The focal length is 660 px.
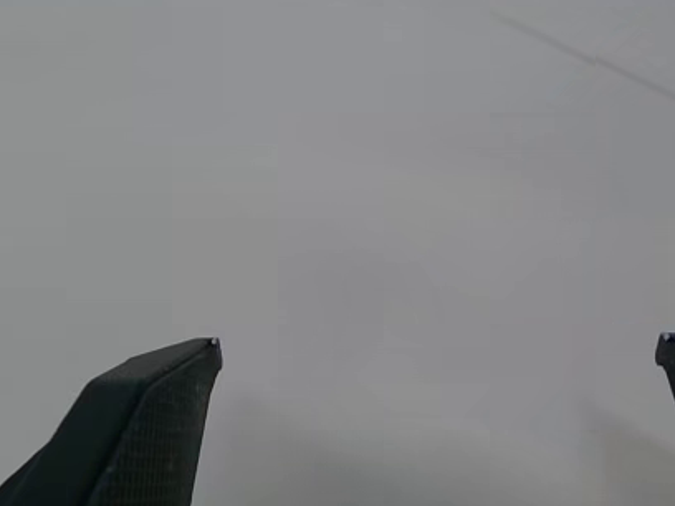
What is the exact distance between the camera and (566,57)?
9.32 inches

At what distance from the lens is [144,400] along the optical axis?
7.3cm

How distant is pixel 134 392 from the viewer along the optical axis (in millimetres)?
74

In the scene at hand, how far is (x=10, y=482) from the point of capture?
63mm
